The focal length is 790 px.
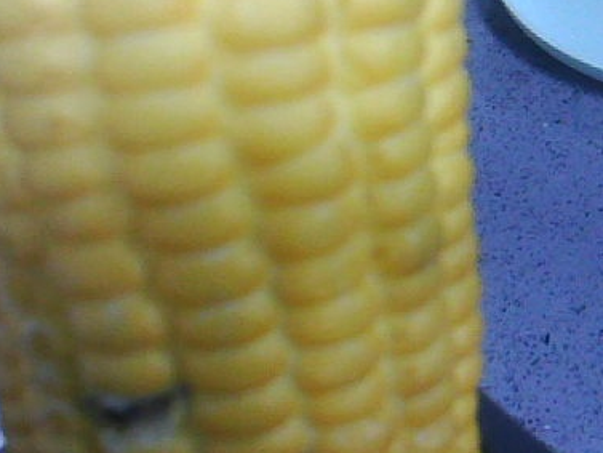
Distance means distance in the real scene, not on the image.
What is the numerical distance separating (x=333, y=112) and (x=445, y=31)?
0.046 ft

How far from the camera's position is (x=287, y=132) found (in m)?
0.06

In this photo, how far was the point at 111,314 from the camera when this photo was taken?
63mm

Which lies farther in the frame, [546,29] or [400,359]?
[546,29]

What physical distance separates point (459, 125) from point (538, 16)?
0.36 metres

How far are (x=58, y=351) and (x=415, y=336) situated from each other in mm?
31

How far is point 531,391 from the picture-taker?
0.30 meters

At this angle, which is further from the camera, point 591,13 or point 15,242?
point 591,13

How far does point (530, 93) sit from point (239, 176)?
1.130 feet

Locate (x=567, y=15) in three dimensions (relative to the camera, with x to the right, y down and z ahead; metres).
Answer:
(0.130, -0.104, 0.399)

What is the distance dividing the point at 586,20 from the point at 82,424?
0.38 m

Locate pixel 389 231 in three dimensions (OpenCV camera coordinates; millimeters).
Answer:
(7, 0, 67)

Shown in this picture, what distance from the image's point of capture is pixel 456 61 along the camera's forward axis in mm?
70

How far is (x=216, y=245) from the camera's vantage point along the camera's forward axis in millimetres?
62

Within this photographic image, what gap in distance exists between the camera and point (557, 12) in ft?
1.31

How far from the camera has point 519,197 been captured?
351 millimetres

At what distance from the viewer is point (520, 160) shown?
36.1 centimetres

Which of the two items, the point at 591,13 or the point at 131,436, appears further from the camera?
the point at 591,13

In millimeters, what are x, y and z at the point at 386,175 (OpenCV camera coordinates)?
(7, -4, 65)

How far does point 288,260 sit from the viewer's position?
64 millimetres
